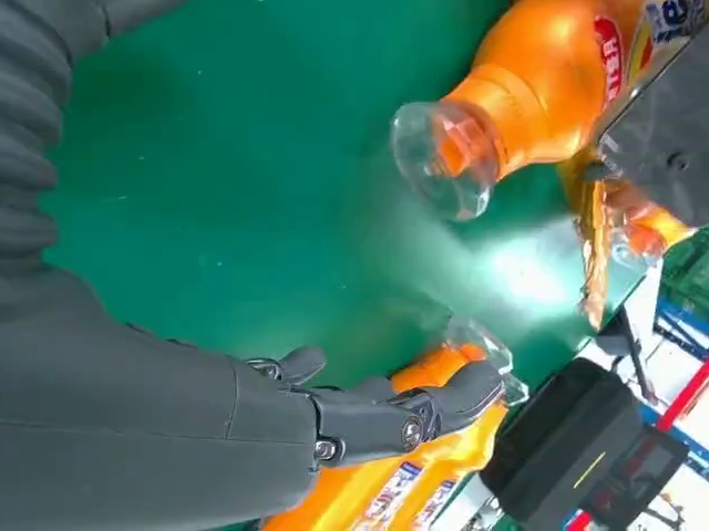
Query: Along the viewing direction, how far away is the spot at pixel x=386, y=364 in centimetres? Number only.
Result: 35.5
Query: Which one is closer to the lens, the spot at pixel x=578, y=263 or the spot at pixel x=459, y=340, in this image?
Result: spot at pixel x=459, y=340
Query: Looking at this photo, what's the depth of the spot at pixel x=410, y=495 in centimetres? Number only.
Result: 37.8
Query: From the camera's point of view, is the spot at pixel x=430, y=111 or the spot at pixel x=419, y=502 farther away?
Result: spot at pixel x=419, y=502
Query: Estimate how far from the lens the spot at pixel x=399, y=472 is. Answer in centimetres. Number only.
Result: 34.1
